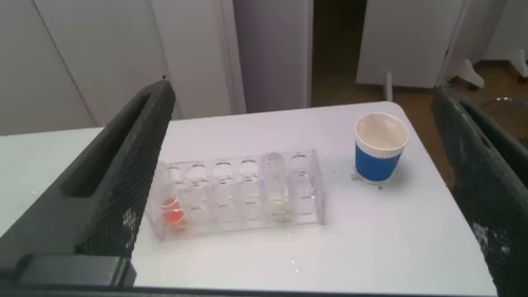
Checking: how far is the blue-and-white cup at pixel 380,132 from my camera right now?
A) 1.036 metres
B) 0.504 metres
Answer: B
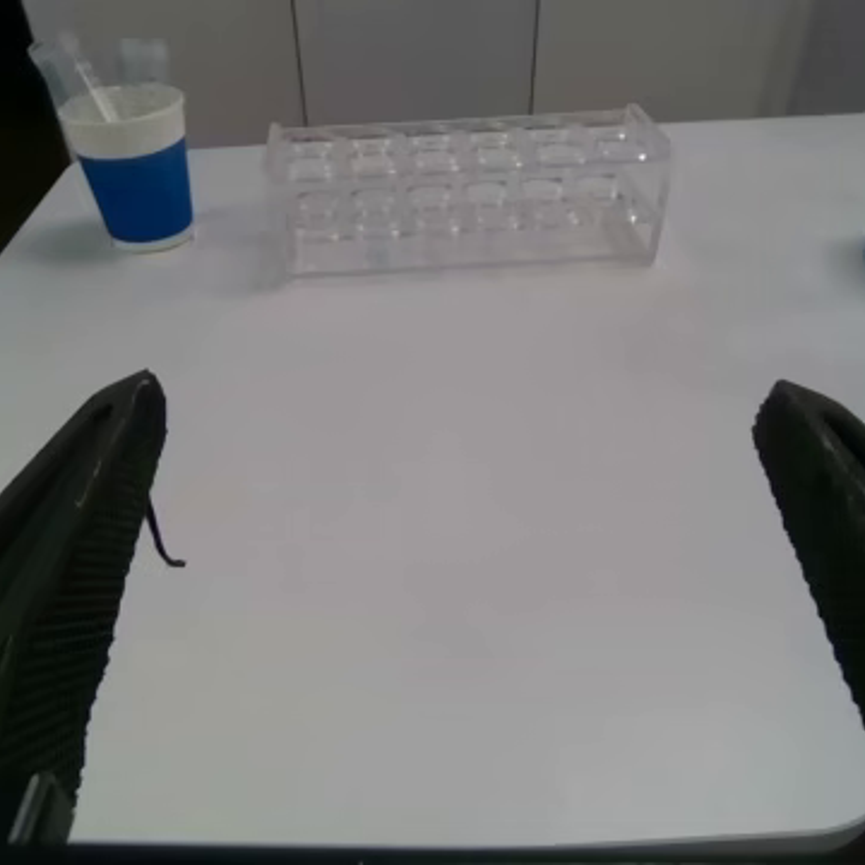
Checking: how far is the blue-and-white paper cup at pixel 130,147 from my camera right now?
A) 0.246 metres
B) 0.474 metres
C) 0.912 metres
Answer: B
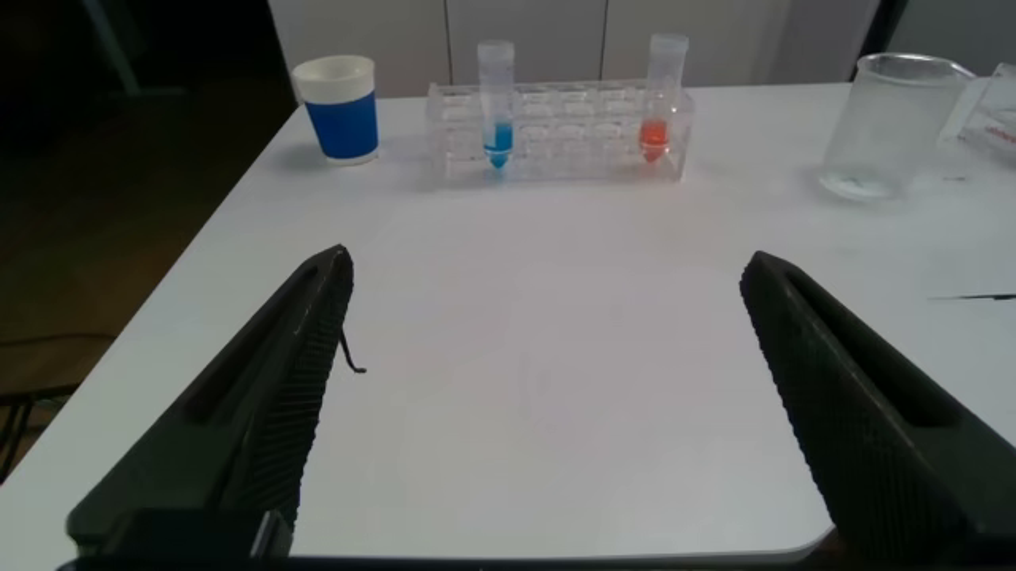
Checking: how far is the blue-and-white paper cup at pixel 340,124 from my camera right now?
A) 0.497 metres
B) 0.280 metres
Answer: A
